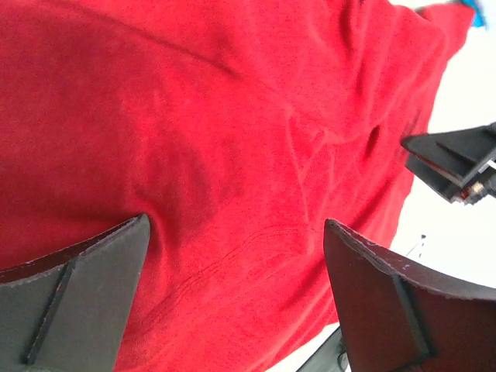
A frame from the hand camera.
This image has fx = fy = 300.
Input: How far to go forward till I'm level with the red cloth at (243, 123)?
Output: That'd be 59 millimeters.
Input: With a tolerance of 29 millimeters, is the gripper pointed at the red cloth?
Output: Yes
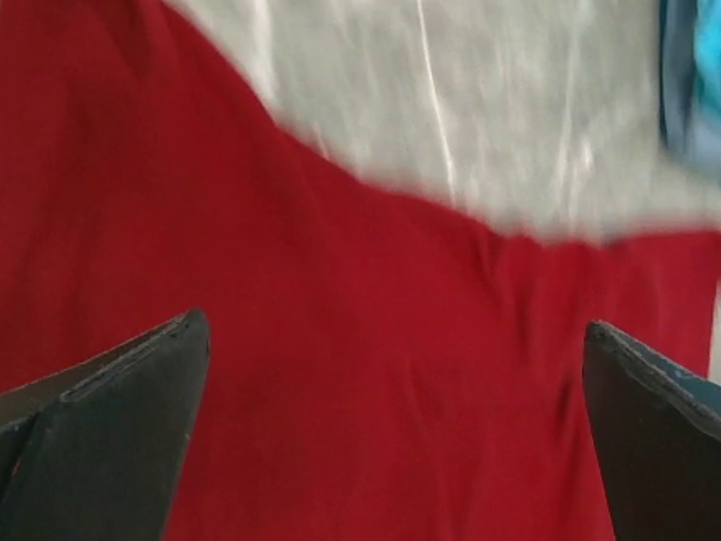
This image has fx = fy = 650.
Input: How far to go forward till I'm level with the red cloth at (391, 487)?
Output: That'd be 50 millimeters.
